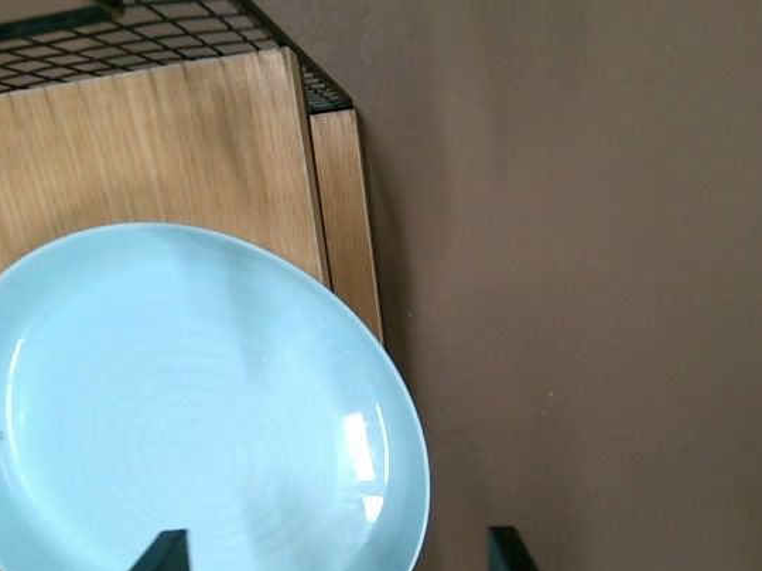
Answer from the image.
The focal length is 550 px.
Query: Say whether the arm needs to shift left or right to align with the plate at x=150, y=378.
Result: My answer: left.
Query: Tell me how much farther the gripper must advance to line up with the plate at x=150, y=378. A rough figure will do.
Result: 4 cm in the pointing direction.
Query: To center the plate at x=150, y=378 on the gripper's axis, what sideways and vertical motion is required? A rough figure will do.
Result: The gripper should go 7 cm left and 4 cm up.
